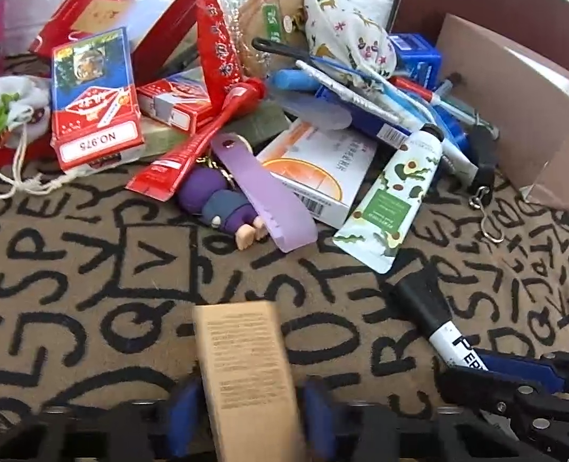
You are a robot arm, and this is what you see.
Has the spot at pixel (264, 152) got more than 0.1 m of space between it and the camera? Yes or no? Yes
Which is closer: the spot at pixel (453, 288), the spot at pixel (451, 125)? The spot at pixel (453, 288) is the nearer one.
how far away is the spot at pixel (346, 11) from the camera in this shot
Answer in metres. Around 0.298 m.
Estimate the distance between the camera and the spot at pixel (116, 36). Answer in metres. Maybe 0.248 m.
